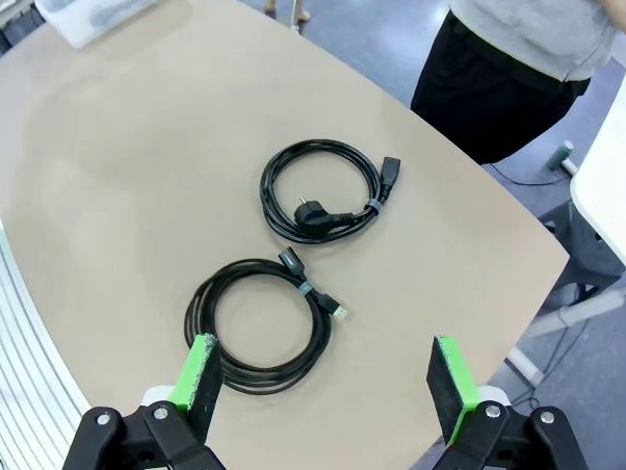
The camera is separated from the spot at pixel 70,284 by 42.9 cm.
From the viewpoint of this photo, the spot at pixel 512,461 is 8.4 cm away.
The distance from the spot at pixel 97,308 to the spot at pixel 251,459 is 26.3 cm.
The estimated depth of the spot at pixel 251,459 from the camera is 35.5 cm.
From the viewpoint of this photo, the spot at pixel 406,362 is 40.0 cm away.
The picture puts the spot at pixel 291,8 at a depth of 195.1 cm.
